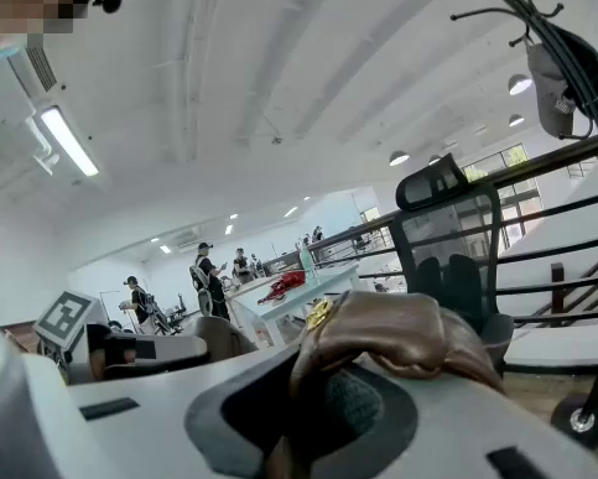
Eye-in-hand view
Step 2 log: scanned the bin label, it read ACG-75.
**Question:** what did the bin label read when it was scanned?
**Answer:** ACG-75

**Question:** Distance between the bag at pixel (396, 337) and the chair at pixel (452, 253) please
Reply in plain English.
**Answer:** 2.6 ft

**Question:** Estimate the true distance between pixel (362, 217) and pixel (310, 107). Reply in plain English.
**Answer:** The distance is about 11.5 ft.

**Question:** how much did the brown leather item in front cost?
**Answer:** Can't tell from a photo.

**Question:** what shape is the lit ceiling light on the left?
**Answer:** Long, thin rectangle

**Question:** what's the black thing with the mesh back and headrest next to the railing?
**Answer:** It's an office chair.

